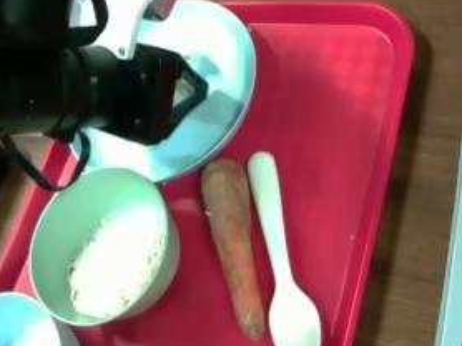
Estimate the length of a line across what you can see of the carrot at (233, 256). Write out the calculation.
Physical span ~ 11.8 cm
Edges: (222, 159), (242, 329)
Span in pixels = sqrt((242 - 222)**2 + (329 - 159)**2) = 171 px
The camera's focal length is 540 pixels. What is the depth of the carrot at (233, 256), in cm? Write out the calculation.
Depth = focal length * physical span / span in pixels = 540 * 11.8 / 171 = 37.3 cm
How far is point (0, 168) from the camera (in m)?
0.523
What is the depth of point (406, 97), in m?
0.393
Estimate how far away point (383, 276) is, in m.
0.349
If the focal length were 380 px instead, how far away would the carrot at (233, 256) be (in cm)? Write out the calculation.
Depth = focal length * physical span / span in pixels = 380 * 11.8 / 171 = 26.2 cm
